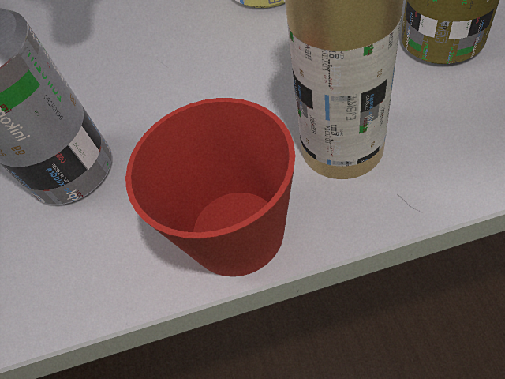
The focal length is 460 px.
- Compute the depth of the cup at column 216, row 182 in camera coordinates.
- 299 mm.
- How far back from the lens is point column 492, row 111?
- 317 mm.
- how far away is point column 103, row 308 from the camera in this shot
- 282 mm.
- What depth would a depth sensor at the camera report for point column 137, row 272?
- 292 mm.
- In the actual world, point column 137, row 272 is how far from the cup at column 216, row 182?
- 77 mm.
- Find how much deeper point column 1, row 3 is than point column 258, row 126 in this image.
- 246 mm.
- I'm wondering how far point column 103, row 308 is from point column 492, row 111.
- 291 mm.
